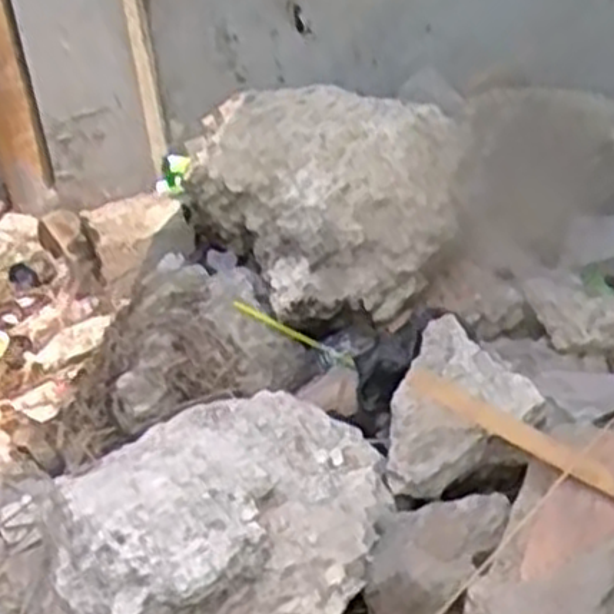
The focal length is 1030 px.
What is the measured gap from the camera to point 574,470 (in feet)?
2.944

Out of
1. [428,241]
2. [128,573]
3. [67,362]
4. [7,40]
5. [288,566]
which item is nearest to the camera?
[128,573]

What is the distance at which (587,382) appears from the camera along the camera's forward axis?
1.109 metres

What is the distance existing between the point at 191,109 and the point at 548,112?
0.562 meters

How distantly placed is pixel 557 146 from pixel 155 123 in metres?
0.644

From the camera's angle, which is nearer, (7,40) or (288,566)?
(288,566)

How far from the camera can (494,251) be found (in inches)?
50.48

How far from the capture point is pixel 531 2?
1454mm

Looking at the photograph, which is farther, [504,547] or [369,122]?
[369,122]

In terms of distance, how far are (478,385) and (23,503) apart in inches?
19.94

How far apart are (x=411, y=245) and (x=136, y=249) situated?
1.436 ft

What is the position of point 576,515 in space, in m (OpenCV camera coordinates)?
(0.233, 0.181, 0.876)

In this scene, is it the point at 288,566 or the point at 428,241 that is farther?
the point at 428,241

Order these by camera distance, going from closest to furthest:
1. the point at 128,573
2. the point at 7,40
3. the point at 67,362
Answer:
the point at 128,573, the point at 67,362, the point at 7,40

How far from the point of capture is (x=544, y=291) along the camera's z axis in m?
1.255

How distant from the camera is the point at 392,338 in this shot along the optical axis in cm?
115.8

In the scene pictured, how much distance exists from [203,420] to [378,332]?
0.894 ft

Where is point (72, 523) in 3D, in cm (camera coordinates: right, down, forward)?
(-19.5, 18.0, 86.9)

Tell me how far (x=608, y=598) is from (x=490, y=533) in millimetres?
138

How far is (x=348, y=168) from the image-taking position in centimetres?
121.0

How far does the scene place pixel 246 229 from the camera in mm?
1325

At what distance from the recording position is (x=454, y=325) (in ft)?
3.625

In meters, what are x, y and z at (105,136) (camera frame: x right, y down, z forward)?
(-0.313, -0.265, 1.638)
